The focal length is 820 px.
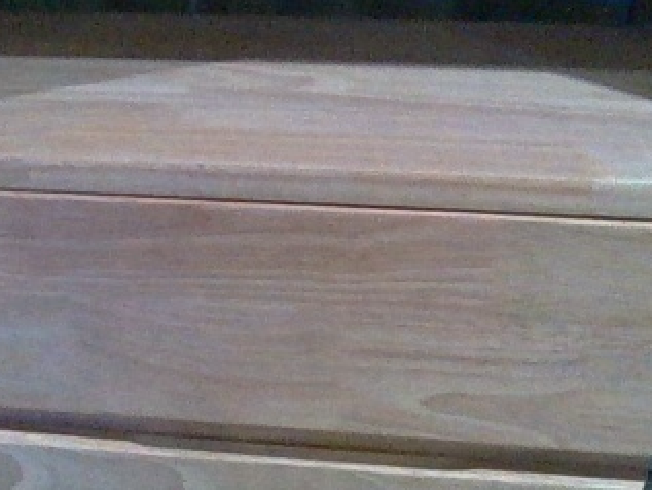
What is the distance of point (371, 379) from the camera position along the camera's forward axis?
411 mm

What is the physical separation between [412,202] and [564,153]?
75 mm

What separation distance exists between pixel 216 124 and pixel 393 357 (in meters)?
0.143

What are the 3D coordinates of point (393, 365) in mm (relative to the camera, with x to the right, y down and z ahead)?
(33, 59, 405)

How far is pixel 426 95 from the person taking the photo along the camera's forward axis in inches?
17.83

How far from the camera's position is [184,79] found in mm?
467

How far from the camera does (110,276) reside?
1.266ft

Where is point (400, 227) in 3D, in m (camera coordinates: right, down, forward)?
(0.032, -0.007, 0.367)

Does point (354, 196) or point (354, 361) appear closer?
point (354, 196)

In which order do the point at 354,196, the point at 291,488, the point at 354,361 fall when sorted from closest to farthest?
the point at 354,196 < the point at 354,361 < the point at 291,488

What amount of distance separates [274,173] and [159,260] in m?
0.070

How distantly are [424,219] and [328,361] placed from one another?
0.295ft

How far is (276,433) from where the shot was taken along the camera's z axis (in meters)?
0.440

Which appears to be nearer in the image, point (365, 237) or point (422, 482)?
point (365, 237)

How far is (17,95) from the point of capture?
439 mm

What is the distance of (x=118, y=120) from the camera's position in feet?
1.335

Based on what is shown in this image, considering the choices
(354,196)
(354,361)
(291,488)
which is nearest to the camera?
(354,196)

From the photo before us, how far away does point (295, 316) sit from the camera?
0.392 m

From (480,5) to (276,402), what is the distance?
42.3 centimetres

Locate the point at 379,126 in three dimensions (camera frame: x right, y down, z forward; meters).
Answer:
(0.025, -0.057, 0.406)

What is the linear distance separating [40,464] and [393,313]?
22.8 cm

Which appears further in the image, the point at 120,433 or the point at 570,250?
the point at 120,433

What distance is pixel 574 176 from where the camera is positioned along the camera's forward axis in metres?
0.362
